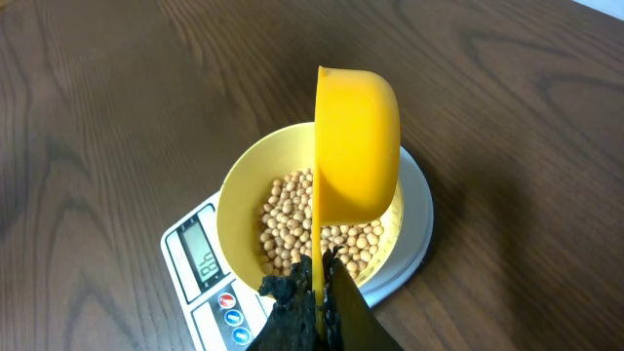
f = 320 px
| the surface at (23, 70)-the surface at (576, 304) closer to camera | surface at (576, 304) |
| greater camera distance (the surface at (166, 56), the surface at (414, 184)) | surface at (166, 56) |
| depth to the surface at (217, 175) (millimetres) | 326 |
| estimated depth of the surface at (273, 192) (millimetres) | 242 |
